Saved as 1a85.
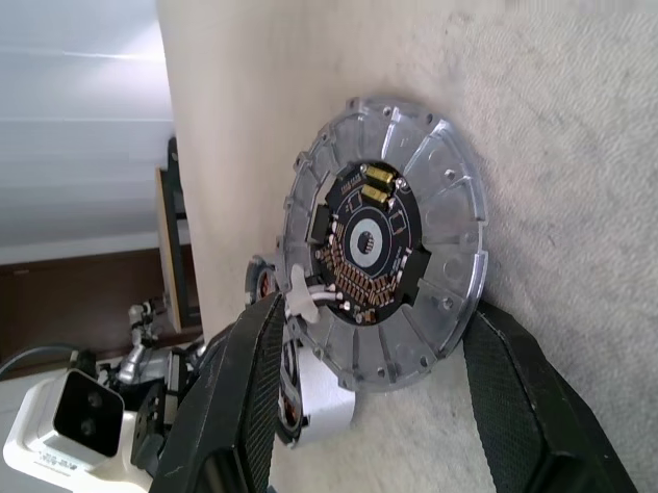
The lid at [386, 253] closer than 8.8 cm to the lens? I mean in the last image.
Nope
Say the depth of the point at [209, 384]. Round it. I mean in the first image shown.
~7 cm
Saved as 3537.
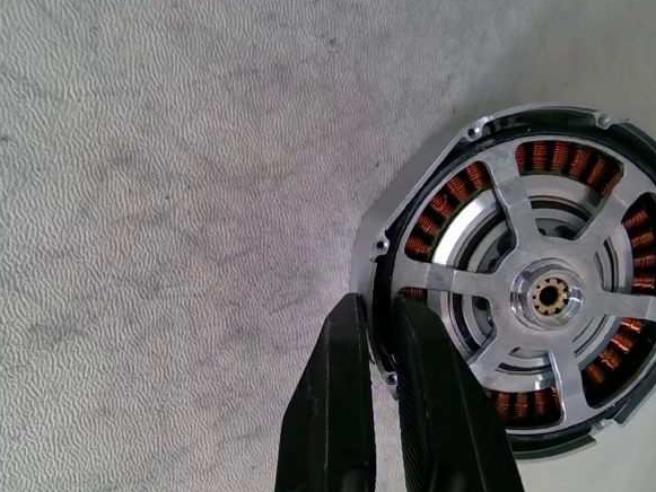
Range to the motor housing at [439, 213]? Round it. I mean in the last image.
~10 cm
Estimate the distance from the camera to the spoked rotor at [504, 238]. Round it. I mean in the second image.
~10 cm
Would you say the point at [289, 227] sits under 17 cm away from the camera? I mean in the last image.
Yep
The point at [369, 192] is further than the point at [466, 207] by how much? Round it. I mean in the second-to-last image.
~3 cm
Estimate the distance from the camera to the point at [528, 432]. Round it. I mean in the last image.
~10 cm
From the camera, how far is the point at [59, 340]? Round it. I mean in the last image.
~10 cm
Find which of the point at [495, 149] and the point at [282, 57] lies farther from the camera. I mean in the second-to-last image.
The point at [282, 57]
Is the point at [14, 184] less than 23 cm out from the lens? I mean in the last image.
Yep
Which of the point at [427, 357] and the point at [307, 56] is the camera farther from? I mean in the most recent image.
The point at [307, 56]
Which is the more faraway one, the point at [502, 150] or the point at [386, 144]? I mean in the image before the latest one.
The point at [386, 144]
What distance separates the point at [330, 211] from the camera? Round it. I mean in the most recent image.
~12 cm
